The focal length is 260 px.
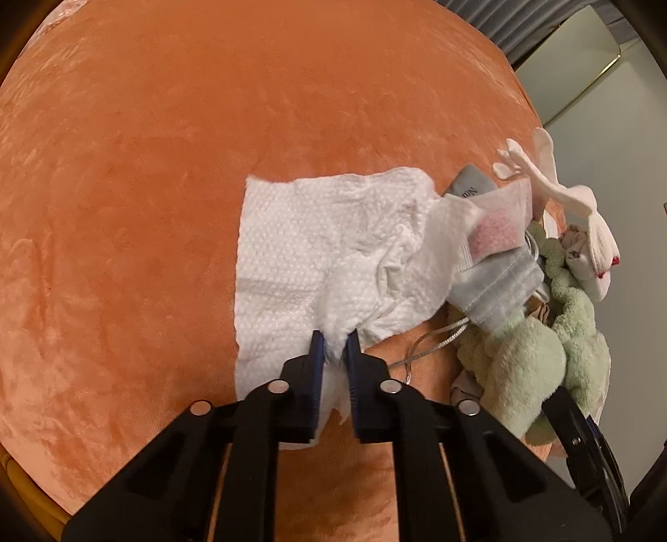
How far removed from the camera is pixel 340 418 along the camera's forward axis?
0.422 feet

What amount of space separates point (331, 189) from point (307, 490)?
0.179 metres

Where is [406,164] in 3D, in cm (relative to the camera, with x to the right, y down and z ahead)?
(5.9, -8.7, 19.1)

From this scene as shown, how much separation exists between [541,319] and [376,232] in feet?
0.554

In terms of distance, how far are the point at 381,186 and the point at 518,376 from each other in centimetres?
12.2

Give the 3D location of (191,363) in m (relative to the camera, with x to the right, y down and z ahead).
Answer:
(-0.072, 0.047, 0.110)

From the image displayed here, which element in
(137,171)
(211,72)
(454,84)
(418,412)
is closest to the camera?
(418,412)

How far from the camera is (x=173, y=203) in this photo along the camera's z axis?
0.124 meters

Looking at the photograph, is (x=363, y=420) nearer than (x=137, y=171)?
Yes

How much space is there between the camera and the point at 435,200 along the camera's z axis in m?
0.133

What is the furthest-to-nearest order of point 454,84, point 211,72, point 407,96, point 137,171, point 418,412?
point 454,84
point 407,96
point 211,72
point 137,171
point 418,412

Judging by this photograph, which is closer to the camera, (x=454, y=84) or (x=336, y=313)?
(x=336, y=313)

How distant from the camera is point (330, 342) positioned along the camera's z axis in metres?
0.116

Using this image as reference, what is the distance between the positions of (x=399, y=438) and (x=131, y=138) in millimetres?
220

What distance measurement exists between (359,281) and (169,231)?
0.350 feet

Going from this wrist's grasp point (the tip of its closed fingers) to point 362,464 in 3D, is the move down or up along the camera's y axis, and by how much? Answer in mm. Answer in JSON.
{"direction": "down", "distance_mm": 84}

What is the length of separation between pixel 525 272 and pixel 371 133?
0.156m

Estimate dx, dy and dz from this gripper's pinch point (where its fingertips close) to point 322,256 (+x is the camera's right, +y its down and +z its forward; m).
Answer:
(-0.006, -0.042, 0.004)

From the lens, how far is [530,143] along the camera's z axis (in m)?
0.336

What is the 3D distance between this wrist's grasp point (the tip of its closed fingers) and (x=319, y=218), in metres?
0.064

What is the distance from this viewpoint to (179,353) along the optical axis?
0.356ft

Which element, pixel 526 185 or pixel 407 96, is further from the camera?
pixel 407 96

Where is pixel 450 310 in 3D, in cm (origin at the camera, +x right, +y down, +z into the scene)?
(7.6, 2.6, 15.6)

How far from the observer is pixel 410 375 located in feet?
0.484

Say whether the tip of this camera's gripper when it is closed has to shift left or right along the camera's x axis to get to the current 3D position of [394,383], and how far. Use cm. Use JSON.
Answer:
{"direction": "right", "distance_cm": 2.0}

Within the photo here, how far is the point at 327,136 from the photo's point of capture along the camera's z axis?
0.171 meters

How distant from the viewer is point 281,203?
14.0 centimetres
